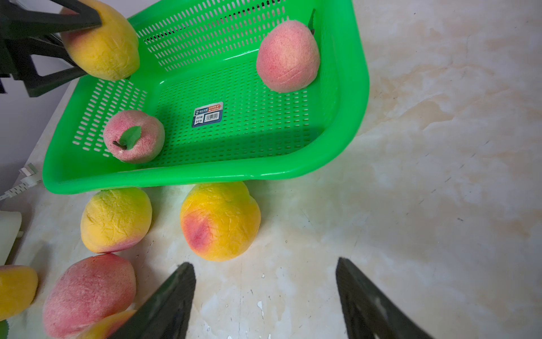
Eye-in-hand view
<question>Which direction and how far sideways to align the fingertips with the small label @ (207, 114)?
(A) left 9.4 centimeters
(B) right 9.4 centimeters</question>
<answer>A</answer>
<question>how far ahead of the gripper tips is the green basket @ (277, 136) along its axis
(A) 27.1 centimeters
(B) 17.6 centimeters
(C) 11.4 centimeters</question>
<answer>B</answer>
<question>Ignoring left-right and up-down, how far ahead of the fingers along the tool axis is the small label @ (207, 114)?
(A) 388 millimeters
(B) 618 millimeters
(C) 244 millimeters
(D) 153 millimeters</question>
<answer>C</answer>
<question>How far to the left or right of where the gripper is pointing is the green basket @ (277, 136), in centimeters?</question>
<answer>right 1.5 centimeters</answer>
